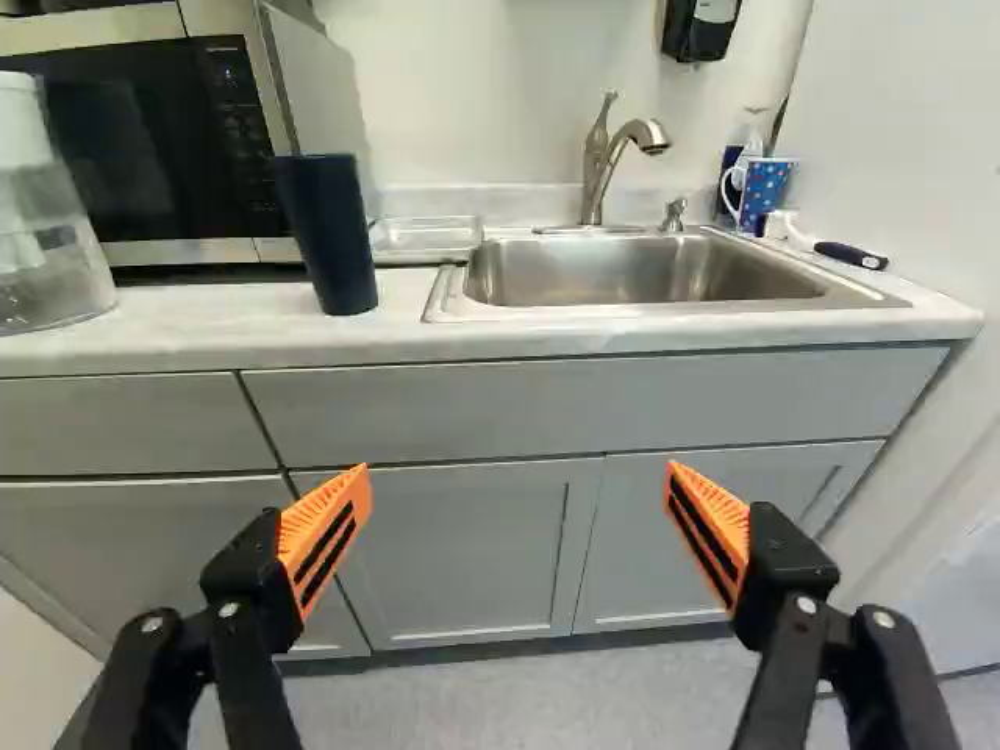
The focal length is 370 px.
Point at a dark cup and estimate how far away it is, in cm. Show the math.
Location: (317, 186)
Opposite edges: (313, 157), (341, 315)
Apparent span = √((341 - 313)² + (315 - 157)²) = 160 px
Physical span ≈ 16.6 cm
Distance = focal length · physical span / apparent span = 370 · 16.6 / 160 = 38.4 cm
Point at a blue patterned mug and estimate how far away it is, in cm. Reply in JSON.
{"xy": [766, 180], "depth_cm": 76.4}
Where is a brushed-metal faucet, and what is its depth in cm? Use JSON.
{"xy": [647, 133], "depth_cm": 60.4}
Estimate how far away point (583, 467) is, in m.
0.552
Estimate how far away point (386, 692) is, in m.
0.760
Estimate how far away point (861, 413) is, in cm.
53.2
